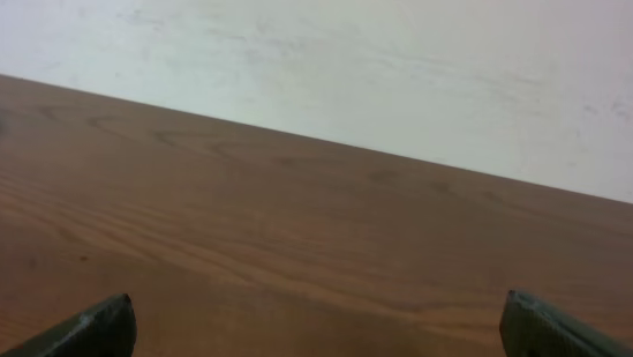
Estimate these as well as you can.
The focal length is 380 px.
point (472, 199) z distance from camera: 51.9 cm
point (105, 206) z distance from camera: 39.4 cm
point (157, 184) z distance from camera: 44.5 cm
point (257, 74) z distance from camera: 59.6 cm
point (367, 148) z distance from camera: 61.9 cm
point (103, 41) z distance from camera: 62.0 cm
